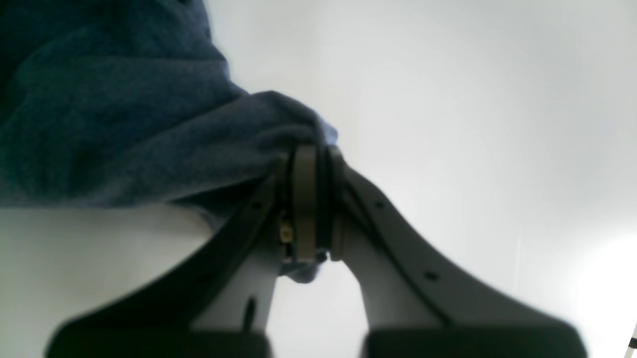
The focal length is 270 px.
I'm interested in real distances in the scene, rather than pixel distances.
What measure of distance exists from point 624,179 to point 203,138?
40.2 cm

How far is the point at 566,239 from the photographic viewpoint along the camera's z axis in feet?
0.845

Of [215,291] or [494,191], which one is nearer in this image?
[215,291]

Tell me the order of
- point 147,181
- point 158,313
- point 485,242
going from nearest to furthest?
point 158,313, point 147,181, point 485,242

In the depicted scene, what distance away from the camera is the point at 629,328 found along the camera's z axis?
293mm

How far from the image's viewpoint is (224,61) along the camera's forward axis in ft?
0.473

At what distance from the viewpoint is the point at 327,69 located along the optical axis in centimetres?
18.6

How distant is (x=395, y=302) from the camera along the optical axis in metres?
0.064

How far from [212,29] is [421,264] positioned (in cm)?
17.4

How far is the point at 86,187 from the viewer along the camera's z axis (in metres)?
0.124

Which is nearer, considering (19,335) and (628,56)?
(19,335)

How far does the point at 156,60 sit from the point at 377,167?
14.9 centimetres

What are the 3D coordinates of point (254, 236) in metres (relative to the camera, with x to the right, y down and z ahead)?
(-0.017, 0.015, 0.071)

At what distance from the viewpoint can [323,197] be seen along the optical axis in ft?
0.318

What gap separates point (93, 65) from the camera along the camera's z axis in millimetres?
124

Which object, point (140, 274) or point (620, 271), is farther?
point (620, 271)

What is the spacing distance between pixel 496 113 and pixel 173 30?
0.789 feet

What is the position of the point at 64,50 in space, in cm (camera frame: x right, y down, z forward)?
(-11.5, -5.8, 12.1)

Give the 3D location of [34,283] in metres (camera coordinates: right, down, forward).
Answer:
(-0.155, 0.057, 0.146)

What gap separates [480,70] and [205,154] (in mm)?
220

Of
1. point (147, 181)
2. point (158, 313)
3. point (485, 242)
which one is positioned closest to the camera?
point (158, 313)

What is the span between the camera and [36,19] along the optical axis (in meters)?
0.120
